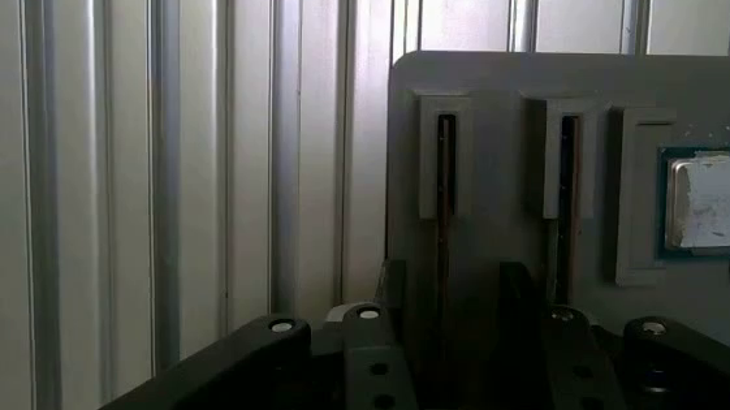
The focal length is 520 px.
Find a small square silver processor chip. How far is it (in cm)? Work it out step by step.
Location: (716, 186)
Endpoints: (712, 251), (716, 151)
Span in the image = sqrt((716 - 712)**2 + (251 - 151)**2) = 100 px
Real span ~ 3.3 cm
Distance from the camera = focal length * real span / span in the image = 520 * 3.3 / 100 = 17.2 cm
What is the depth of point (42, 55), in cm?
16.7
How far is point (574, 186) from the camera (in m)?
0.149
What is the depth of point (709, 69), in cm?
17.0
